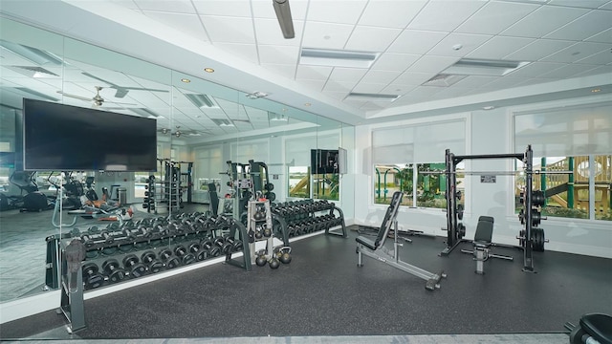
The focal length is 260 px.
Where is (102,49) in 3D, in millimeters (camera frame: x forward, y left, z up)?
(2750, 2185, 1321)

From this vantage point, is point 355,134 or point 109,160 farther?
point 355,134

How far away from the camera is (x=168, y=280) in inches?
121

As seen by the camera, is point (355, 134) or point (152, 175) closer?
point (152, 175)

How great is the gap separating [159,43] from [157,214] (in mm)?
2114

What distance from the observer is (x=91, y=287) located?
8.54ft

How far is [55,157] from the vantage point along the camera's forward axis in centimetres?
231

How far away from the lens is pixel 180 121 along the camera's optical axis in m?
3.75

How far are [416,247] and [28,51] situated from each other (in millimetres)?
5786

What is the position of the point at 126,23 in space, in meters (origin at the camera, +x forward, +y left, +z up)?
(2.26, 1.59, 1.32)

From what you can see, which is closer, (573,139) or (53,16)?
(53,16)

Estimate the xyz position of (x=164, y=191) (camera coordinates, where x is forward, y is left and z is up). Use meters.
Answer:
(3.40, 1.88, -0.26)

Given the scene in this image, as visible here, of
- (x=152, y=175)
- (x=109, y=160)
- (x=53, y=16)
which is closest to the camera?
(x=53, y=16)

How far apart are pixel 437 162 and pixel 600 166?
2420 millimetres

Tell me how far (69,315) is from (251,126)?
340 centimetres

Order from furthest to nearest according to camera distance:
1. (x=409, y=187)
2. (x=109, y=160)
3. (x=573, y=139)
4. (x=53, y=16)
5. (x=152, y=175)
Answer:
(x=409, y=187) → (x=573, y=139) → (x=152, y=175) → (x=109, y=160) → (x=53, y=16)

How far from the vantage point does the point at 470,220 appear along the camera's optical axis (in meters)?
5.22

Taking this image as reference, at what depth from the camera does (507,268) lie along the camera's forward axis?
356 cm

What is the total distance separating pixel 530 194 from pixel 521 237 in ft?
2.23

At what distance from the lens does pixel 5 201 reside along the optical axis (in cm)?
241

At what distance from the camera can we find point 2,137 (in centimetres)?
229

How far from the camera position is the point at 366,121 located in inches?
255

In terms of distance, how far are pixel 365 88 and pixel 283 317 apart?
144 inches
